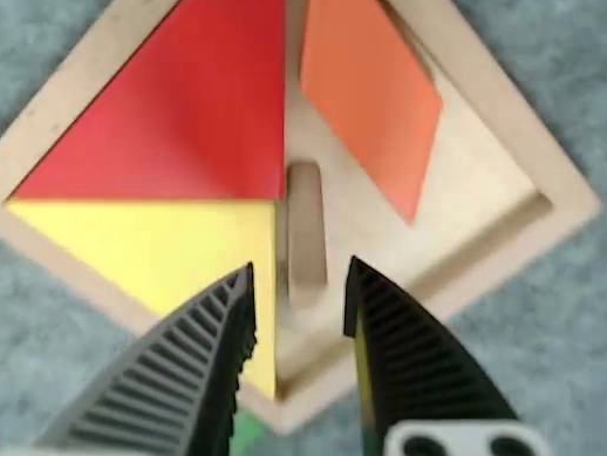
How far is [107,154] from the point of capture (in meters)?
0.118

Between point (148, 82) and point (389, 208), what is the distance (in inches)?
2.46

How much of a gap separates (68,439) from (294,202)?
0.066m

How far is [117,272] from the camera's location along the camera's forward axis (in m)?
0.136

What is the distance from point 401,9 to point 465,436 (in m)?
0.076

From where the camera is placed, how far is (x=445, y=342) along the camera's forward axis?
9.5 centimetres

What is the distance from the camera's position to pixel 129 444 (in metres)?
0.077

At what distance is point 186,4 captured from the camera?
0.327 ft

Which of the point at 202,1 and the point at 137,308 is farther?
the point at 137,308

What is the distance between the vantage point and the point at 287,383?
0.536 ft

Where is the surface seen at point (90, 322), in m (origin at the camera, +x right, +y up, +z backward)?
(-0.061, -0.027, -0.155)

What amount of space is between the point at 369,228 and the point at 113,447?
0.078m

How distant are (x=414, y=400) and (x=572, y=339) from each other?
0.097 m

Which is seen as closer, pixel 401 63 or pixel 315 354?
pixel 401 63

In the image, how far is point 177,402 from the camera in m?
0.085

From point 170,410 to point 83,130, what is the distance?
0.065m

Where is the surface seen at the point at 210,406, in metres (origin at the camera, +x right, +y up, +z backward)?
(-0.015, -0.029, -0.088)

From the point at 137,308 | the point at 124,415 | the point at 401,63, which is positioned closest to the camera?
the point at 124,415

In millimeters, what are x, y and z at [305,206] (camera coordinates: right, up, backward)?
(0, 5, -122)

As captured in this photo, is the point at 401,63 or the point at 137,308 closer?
the point at 401,63

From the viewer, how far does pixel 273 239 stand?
13.3 cm

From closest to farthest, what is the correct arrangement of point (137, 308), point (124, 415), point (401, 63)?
point (124, 415) < point (401, 63) < point (137, 308)

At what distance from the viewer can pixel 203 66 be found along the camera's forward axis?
106 millimetres
